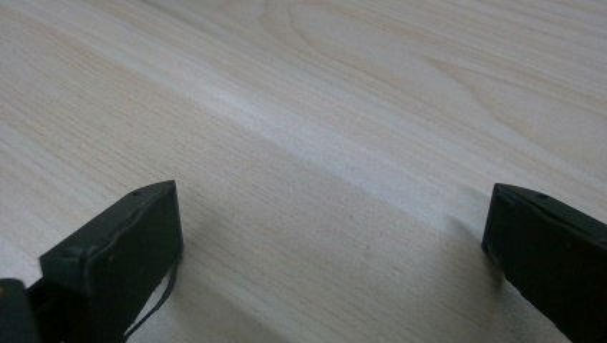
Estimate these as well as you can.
- What's the camera's distance to the spot at pixel 277,92? In centimeters, please. Answer in a sentence.
- The spot at pixel 277,92 sits about 12.6 centimeters away.
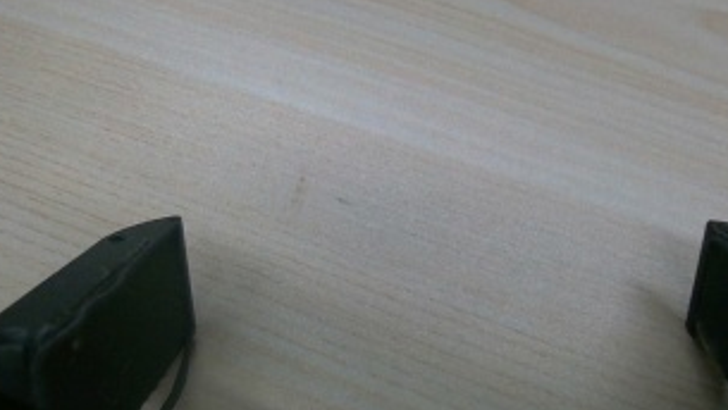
- What's the camera's distance to the spot at pixel 223,48? In centimeters, please. Answer in a sentence.
- The spot at pixel 223,48 sits about 13.3 centimeters away.
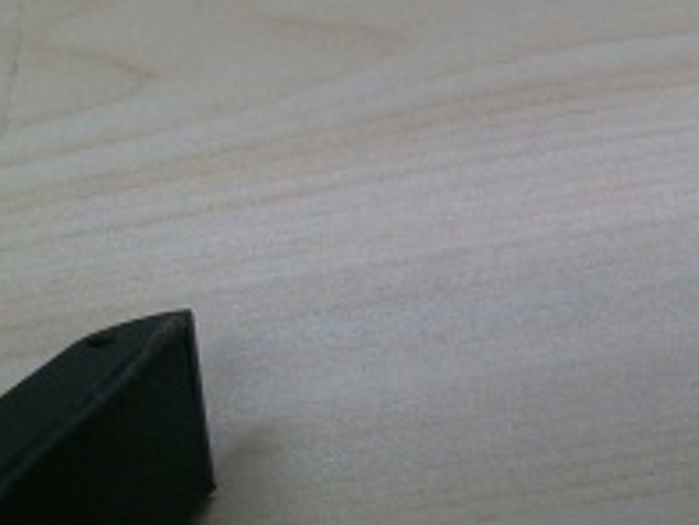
- What's the camera's distance to the spot at pixel 140,179? In centimeters, please. Answer in a sentence.
- The spot at pixel 140,179 sits about 13.2 centimeters away.
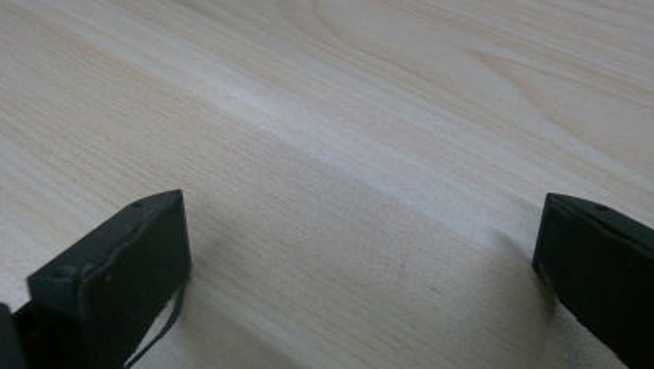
- What's the camera's distance to the spot at pixel 44,200? In centimeters, please. Answer in a sentence.
- The spot at pixel 44,200 sits about 10.7 centimeters away.
